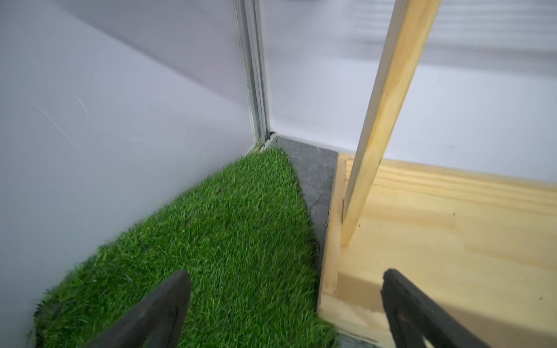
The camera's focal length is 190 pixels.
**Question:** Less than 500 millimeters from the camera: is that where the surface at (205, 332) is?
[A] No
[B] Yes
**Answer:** B

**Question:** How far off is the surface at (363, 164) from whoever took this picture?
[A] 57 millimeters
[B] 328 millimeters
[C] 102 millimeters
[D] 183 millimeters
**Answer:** D

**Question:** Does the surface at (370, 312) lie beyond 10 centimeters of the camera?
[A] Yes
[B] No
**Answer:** A

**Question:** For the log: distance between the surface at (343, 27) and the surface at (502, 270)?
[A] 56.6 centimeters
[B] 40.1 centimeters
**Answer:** B

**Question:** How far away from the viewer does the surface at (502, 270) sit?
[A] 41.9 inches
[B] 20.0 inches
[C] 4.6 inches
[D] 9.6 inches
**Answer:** D

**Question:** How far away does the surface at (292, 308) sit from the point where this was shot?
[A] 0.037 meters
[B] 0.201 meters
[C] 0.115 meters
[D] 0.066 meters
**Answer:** B

